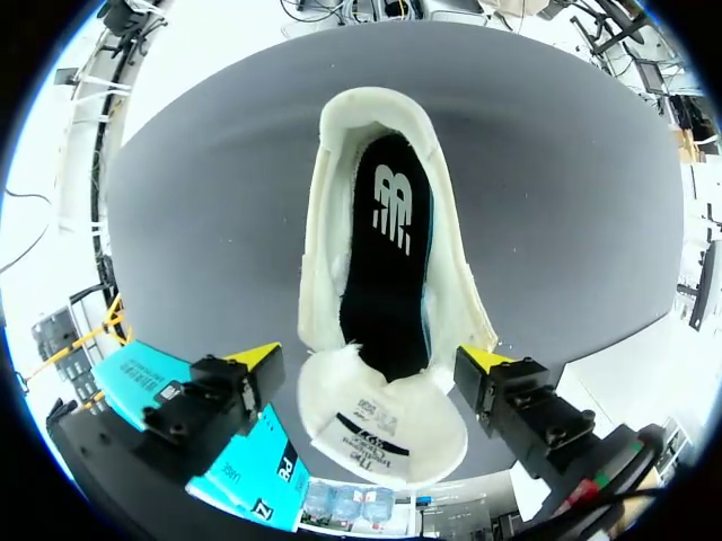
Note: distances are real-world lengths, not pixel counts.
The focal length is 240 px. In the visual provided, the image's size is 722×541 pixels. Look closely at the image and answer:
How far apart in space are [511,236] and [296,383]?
285 millimetres

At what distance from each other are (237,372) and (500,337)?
0.233 metres

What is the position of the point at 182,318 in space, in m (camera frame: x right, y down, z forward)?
(-0.271, 0.081, 0.259)

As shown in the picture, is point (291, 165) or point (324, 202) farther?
point (291, 165)

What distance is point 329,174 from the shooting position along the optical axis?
0.117 meters

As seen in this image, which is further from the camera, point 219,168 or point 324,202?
point 219,168

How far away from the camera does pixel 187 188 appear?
21.2 centimetres

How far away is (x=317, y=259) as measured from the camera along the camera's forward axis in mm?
124

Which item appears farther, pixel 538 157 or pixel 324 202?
pixel 538 157

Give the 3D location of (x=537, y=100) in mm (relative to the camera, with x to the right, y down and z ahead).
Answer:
(168, -162, 149)

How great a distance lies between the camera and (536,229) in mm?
182

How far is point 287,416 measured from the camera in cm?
27.4

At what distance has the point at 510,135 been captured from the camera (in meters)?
0.165

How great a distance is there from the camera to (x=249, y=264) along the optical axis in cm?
22.2

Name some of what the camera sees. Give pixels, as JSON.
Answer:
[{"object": "shoe", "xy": [328, 293]}]

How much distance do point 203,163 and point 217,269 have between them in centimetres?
12.3

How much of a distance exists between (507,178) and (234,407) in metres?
0.239

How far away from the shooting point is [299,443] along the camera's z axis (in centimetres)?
29.2
